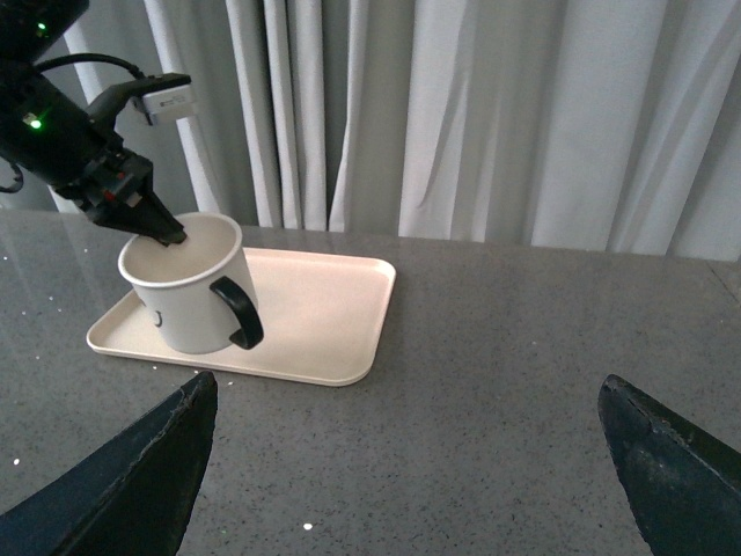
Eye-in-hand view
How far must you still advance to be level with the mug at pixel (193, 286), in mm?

258 millimetres

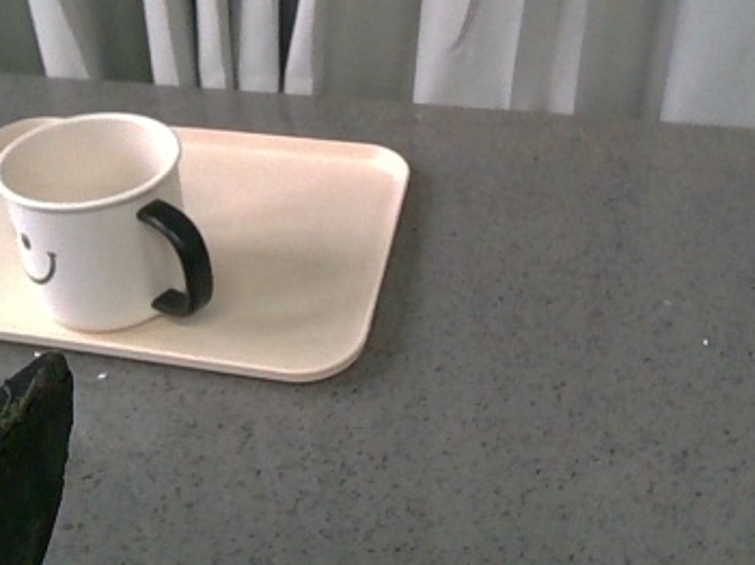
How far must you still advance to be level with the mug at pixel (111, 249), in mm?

281 millimetres

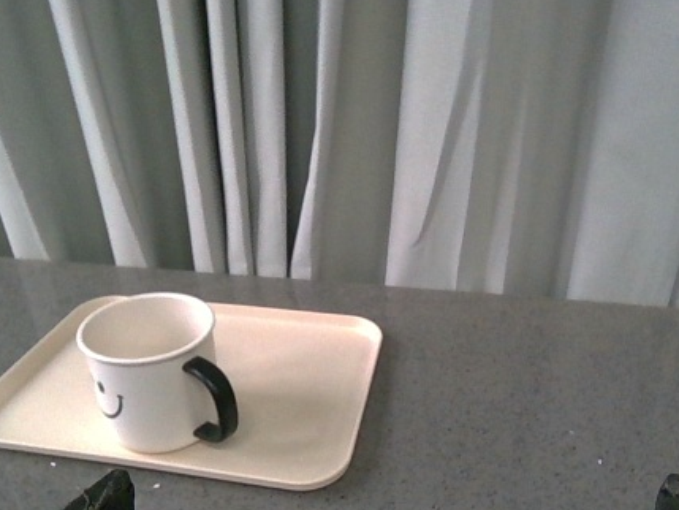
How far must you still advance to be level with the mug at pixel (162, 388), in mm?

281 millimetres

